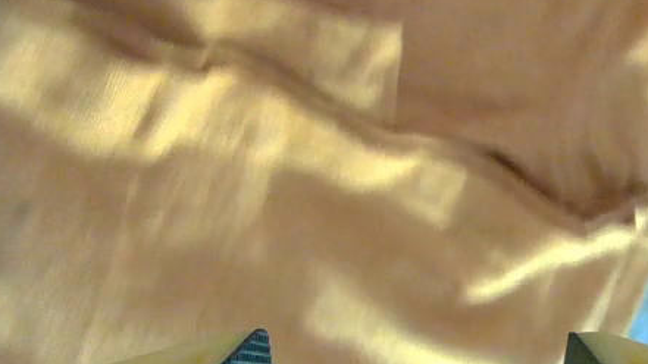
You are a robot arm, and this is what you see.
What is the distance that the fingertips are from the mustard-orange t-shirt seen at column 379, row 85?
Approximately 6.5 centimeters.
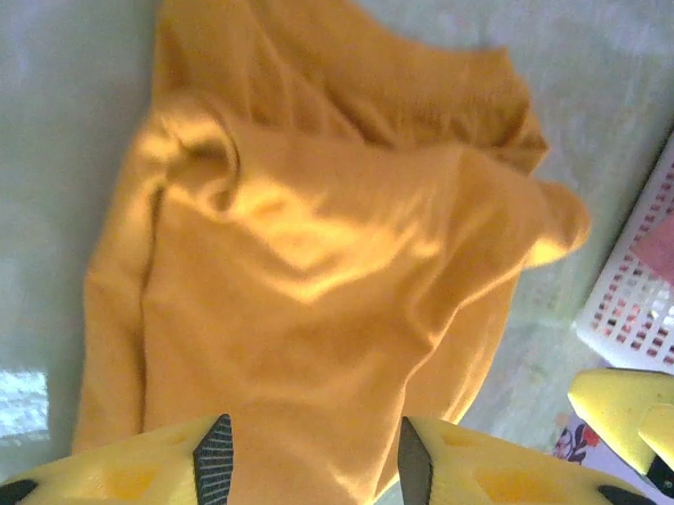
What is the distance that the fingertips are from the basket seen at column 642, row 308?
Approximately 44.8 centimeters.
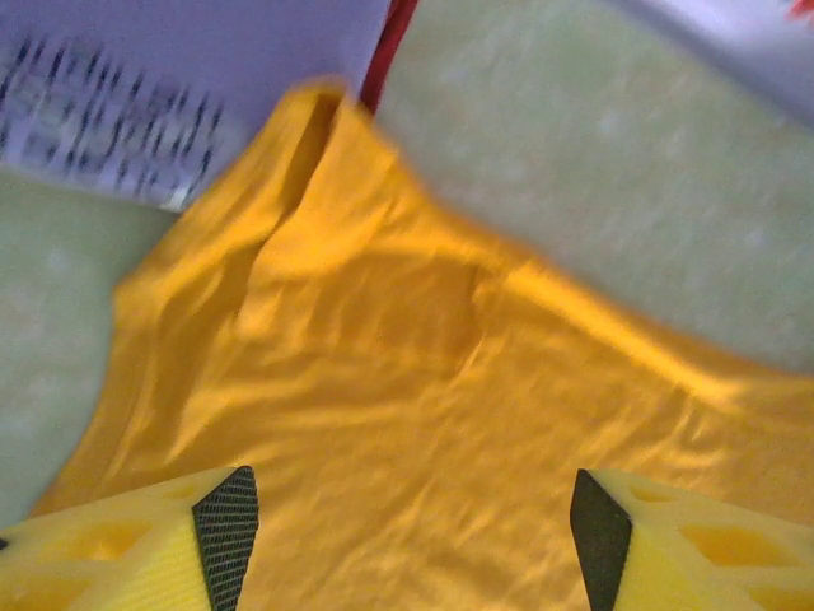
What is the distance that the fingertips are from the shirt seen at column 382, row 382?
Approximately 24.8 centimeters.
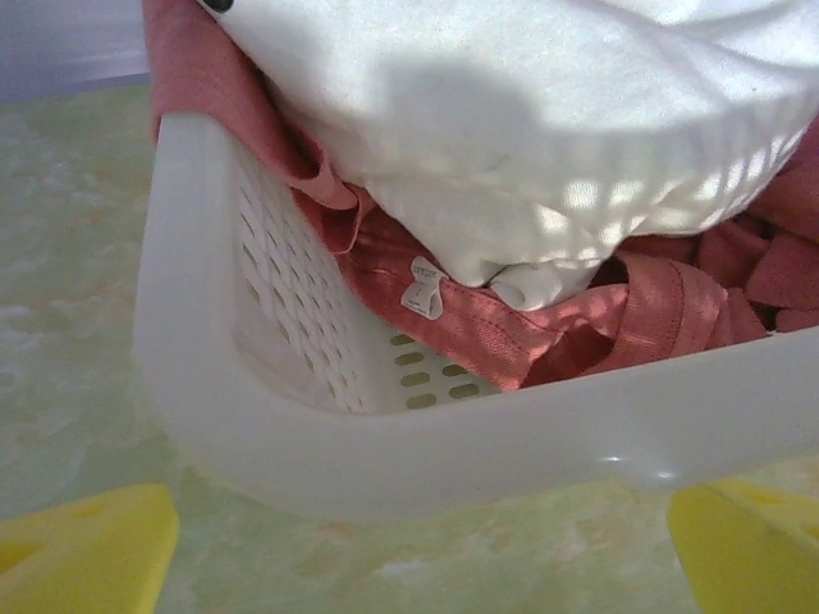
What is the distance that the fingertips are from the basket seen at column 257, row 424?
Approximately 4.1 centimeters.
